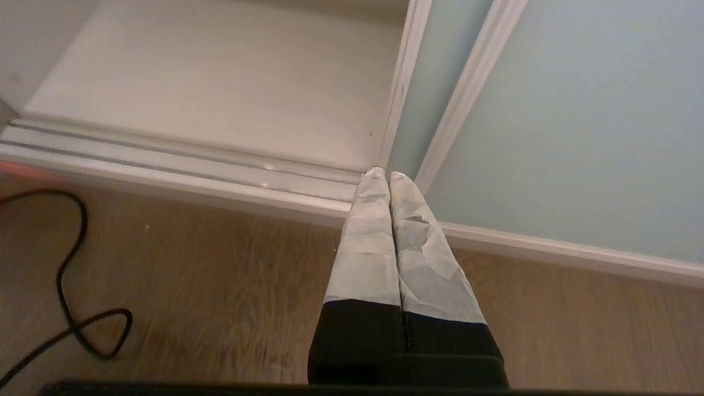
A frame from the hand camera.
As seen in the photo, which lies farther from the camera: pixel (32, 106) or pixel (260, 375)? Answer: pixel (32, 106)
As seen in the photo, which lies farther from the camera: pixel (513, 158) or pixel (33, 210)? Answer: pixel (33, 210)
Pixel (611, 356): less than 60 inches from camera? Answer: yes
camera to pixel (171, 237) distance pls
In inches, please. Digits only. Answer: 29.6
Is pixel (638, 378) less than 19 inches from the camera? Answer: no
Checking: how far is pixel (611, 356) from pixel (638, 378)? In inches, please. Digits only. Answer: 2.5
